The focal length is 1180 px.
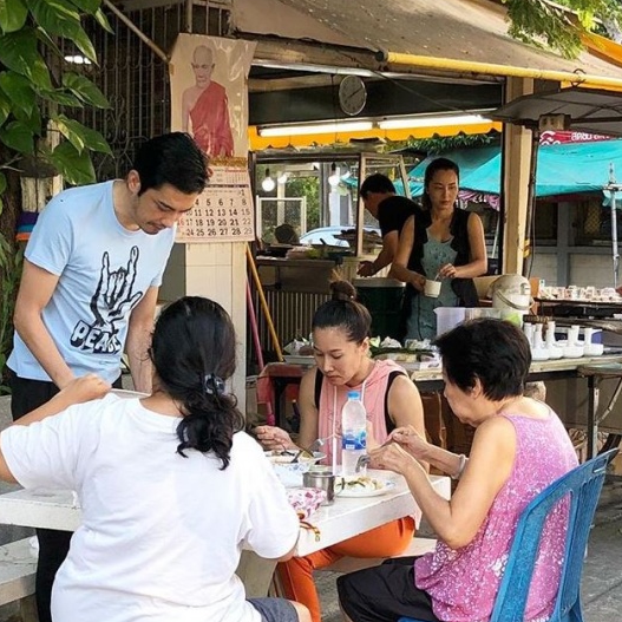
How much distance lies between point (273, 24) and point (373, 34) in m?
2.01

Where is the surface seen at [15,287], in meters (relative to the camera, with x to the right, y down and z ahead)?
(-1.18, -0.09, 4.69)

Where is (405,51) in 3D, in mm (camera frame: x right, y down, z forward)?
(411, -1130, 5138)

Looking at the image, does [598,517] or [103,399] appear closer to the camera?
[103,399]

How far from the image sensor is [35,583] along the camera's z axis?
3.69m

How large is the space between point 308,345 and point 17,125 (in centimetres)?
273

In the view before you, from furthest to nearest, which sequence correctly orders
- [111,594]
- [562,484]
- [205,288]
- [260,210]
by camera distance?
[260,210], [205,288], [562,484], [111,594]

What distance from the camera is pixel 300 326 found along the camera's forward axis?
34.7 feet

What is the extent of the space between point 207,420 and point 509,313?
4455 mm

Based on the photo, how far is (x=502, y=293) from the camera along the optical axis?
7.05 m

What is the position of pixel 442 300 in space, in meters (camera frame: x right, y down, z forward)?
(0.78, -0.06, 7.00)

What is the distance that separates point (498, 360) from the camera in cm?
330

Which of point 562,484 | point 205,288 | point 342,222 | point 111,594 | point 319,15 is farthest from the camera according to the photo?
point 342,222

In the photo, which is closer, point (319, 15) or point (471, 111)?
point (319, 15)

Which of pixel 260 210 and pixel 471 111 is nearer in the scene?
pixel 471 111

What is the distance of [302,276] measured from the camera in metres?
10.7

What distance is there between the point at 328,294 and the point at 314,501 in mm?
7176

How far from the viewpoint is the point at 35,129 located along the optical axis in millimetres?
4535

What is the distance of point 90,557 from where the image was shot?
2621 mm

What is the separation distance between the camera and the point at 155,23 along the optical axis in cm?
663

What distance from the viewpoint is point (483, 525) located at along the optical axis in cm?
325

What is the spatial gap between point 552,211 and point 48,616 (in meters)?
19.3

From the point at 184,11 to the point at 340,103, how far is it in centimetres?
392
